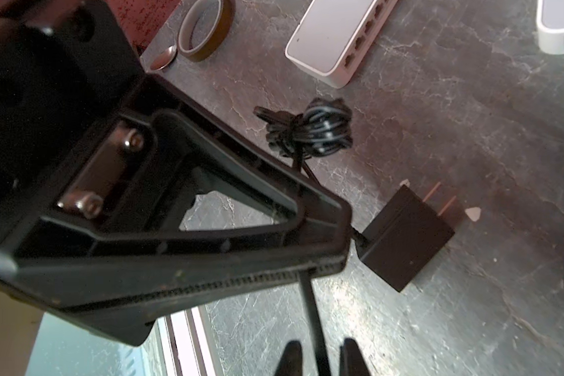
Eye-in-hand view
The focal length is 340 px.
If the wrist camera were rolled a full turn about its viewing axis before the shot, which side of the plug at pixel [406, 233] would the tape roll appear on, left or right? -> left
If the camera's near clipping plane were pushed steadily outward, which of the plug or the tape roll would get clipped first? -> the plug
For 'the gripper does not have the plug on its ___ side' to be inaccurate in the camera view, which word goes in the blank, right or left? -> right
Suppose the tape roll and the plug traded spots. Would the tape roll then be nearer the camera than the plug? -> yes
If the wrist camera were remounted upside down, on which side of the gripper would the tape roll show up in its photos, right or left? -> right
